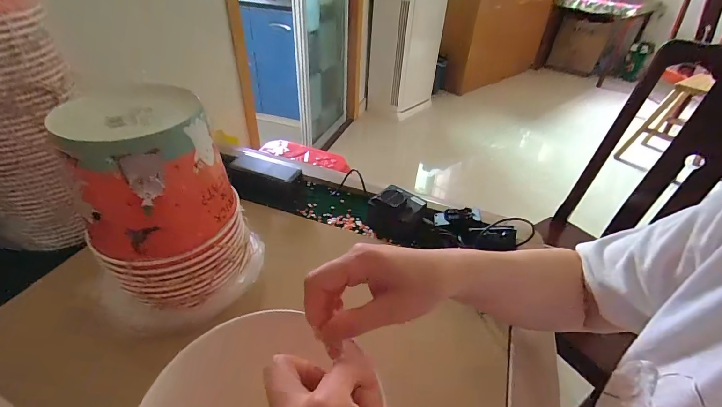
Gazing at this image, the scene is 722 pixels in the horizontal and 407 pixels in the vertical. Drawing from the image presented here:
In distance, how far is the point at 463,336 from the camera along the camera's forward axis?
382mm

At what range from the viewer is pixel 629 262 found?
301 millimetres

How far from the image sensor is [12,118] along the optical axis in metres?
0.410

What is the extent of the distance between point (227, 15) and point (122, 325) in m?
1.155

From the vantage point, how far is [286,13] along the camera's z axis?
2102 mm

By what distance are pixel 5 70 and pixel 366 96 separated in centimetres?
246.5

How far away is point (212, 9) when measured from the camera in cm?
118.9

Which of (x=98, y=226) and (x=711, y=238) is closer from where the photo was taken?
(x=711, y=238)

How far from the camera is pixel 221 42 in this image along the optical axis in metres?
1.307

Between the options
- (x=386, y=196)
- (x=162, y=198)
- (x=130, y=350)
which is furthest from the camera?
(x=386, y=196)

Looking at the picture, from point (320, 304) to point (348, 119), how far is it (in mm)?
2722

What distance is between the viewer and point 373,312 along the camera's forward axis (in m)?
0.248

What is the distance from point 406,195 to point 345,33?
1884 millimetres

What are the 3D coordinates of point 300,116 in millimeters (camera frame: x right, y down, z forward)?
(-437, -627, 2526)

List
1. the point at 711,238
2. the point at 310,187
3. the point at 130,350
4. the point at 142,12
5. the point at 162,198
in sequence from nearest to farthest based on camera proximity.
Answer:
the point at 711,238
the point at 162,198
the point at 130,350
the point at 310,187
the point at 142,12

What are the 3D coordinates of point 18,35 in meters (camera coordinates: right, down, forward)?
(-0.378, -0.185, 0.384)

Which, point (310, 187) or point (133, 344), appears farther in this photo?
point (310, 187)

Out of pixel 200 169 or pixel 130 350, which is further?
pixel 130 350

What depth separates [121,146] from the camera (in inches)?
11.74

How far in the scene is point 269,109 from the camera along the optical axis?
2.722 m

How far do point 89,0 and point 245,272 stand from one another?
1131mm

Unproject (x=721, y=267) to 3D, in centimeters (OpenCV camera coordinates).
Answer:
(24.4, 4.3, 23.6)

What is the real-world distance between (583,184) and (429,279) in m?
1.089
